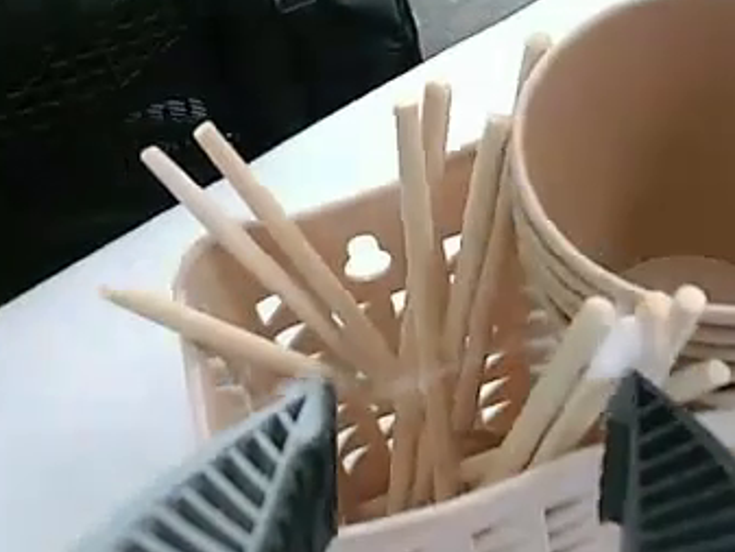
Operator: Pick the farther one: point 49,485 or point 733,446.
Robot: point 49,485
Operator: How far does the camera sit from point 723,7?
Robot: 0.193 m
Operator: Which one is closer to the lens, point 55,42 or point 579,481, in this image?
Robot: point 579,481
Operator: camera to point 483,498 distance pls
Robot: 0.185 m
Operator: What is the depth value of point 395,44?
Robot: 0.796 m
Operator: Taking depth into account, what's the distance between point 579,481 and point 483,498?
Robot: 0.021 m
